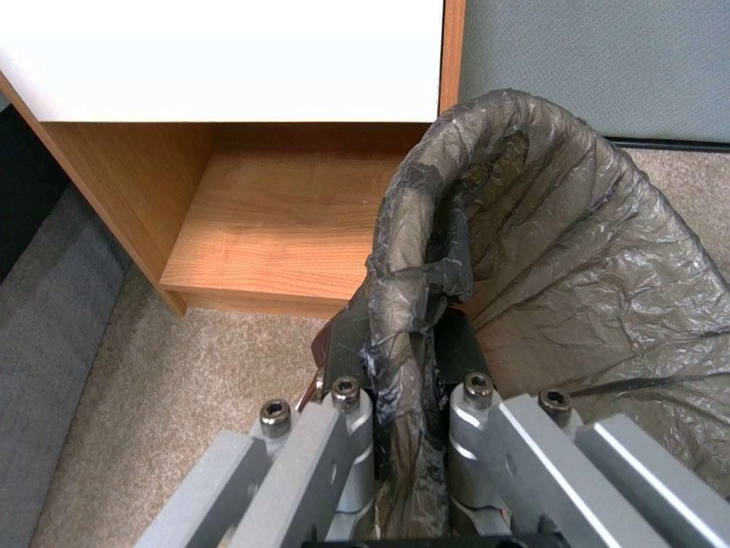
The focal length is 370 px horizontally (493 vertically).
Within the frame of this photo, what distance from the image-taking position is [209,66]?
263mm

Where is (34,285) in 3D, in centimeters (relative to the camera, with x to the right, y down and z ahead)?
(-36.3, 0.7, 40.6)

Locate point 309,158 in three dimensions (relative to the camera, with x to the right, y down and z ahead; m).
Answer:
(-0.079, -0.127, 0.535)

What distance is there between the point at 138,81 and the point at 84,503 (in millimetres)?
369

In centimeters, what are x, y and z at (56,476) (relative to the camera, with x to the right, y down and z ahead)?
(-36.5, 17.7, 43.7)

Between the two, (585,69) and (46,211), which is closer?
(46,211)

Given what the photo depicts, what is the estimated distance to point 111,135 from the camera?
380 millimetres

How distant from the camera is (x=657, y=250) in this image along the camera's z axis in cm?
17.8

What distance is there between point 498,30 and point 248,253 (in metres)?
0.428

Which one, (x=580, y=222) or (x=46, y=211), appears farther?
(x=46, y=211)

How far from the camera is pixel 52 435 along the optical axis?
0.432m

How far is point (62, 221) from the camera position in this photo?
17.29 inches

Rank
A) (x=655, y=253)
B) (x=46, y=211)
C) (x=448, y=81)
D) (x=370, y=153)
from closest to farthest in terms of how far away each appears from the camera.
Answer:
(x=655, y=253), (x=448, y=81), (x=46, y=211), (x=370, y=153)

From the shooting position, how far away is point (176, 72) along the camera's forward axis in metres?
0.269

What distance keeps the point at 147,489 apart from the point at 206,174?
0.315 meters

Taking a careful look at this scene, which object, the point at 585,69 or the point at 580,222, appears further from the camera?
the point at 585,69

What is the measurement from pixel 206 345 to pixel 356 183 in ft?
0.850

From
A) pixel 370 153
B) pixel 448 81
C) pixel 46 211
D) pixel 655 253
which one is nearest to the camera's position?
pixel 655 253

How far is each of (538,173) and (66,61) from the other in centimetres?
32.9

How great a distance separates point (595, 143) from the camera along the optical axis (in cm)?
17.4

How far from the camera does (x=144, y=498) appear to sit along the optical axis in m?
0.420

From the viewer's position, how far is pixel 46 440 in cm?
42.5

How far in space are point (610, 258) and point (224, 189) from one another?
471 millimetres
